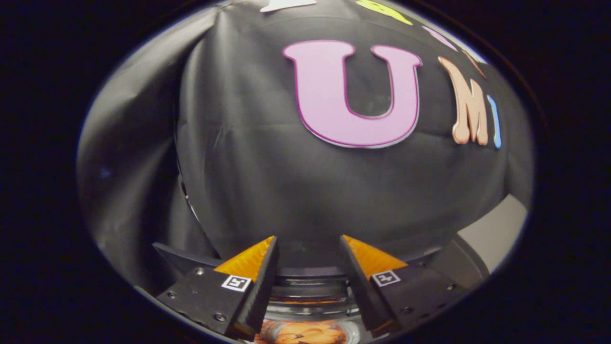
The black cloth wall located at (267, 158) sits 28.4 cm from the camera.
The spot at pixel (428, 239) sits 34.5 cm from the camera.
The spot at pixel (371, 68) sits 21.4 cm from the camera.
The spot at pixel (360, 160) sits 29.2 cm from the camera.
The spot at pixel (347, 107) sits 25.3 cm from the camera.
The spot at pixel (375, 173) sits 30.1 cm from the camera.
